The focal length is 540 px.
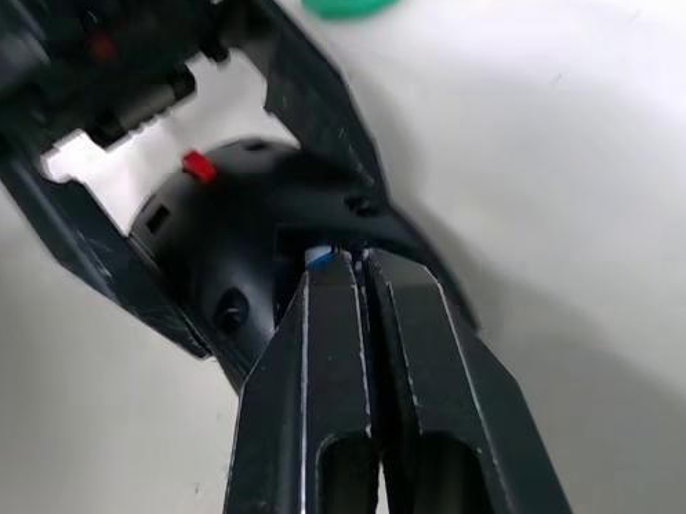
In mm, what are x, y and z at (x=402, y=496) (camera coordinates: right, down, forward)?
(7, 27, 64)

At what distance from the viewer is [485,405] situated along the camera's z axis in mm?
63

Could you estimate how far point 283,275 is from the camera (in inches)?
4.51

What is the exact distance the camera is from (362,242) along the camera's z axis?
0.120 metres

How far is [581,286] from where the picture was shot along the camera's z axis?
13.6 centimetres

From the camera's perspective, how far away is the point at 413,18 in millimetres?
217

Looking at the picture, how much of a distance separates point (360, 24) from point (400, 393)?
19.3 cm

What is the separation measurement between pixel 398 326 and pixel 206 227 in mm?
72

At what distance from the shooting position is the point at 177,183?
0.143 meters

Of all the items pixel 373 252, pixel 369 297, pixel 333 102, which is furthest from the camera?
pixel 333 102

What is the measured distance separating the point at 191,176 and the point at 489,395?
4.08 inches

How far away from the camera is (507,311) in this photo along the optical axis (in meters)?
0.136

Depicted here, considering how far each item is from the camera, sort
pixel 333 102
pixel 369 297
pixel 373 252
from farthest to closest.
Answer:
pixel 333 102, pixel 373 252, pixel 369 297

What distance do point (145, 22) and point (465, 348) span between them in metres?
0.112

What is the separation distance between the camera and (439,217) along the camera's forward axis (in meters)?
0.156

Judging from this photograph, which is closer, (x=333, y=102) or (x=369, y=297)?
(x=369, y=297)

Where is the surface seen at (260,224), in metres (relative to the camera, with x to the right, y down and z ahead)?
(-0.019, -0.008, 0.122)

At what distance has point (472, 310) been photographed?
0.136 metres

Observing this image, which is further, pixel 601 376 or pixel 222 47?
pixel 222 47

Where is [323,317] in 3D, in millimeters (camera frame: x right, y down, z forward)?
(-3, 8, 71)

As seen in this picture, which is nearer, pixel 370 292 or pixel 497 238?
pixel 370 292

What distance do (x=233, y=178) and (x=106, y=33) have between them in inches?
1.81
